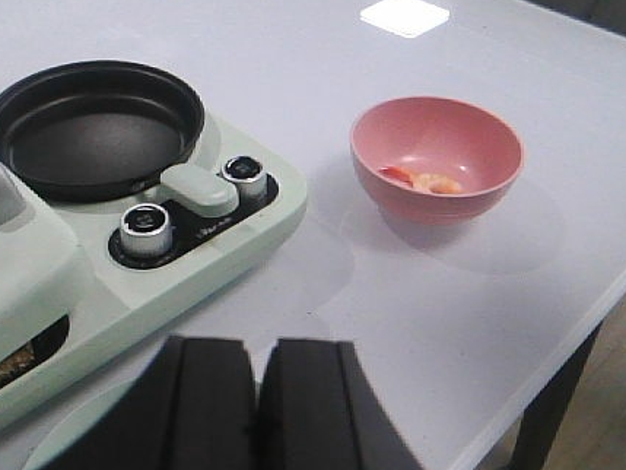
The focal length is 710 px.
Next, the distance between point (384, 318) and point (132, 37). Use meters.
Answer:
0.474 metres
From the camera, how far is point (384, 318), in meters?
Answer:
0.511 metres
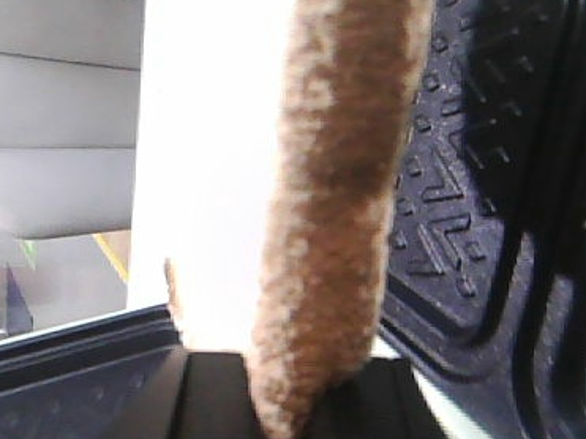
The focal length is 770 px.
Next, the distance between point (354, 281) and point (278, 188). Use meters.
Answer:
0.015 metres
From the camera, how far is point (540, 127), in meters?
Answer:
0.195 metres
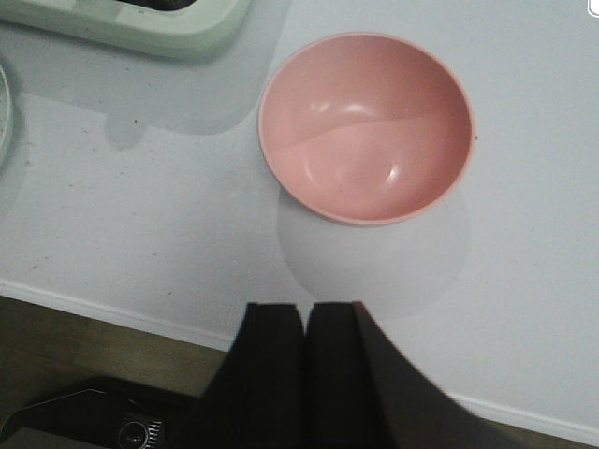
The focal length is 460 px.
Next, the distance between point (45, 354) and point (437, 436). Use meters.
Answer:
1.212 metres
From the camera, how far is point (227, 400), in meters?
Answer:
0.085 metres
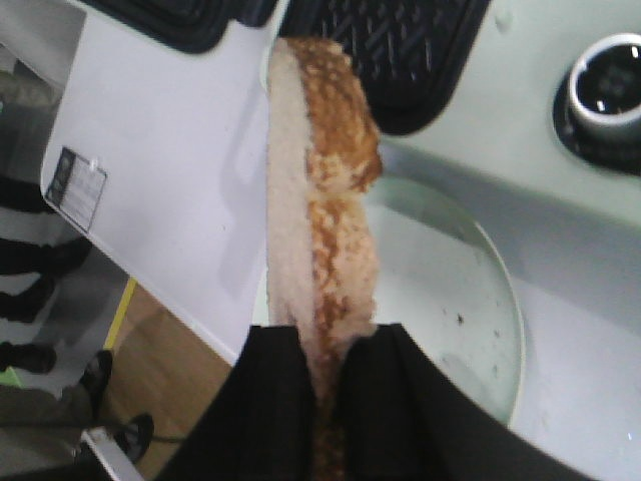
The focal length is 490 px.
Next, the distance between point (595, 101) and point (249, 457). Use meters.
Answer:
0.175 metres
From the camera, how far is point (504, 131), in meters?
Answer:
0.222 metres
